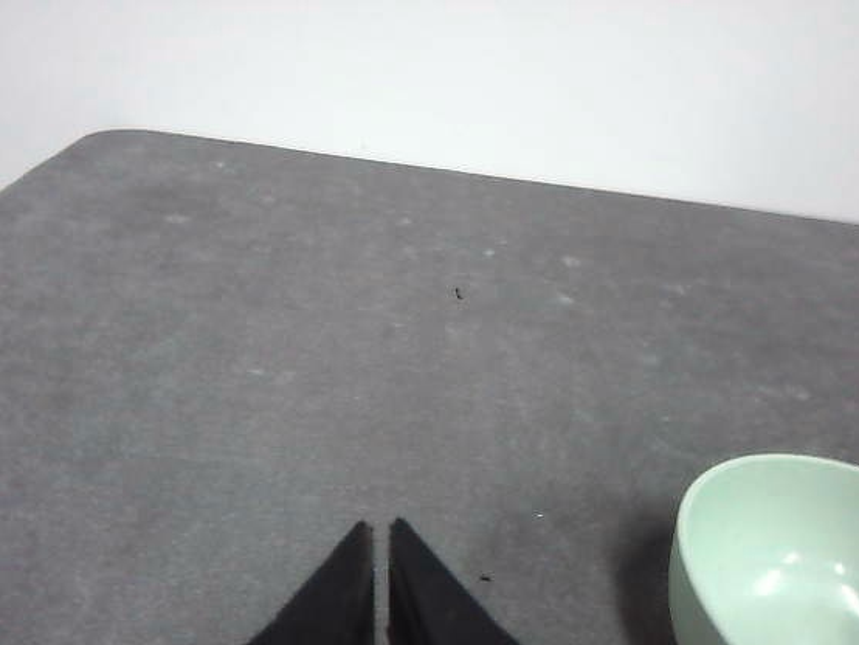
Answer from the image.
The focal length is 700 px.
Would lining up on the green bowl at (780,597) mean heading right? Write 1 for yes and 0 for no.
1
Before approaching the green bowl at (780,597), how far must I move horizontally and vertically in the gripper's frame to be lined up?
right 0.155 meters / down 0.109 meters
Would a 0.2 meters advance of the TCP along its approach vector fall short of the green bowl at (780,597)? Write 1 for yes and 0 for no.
0
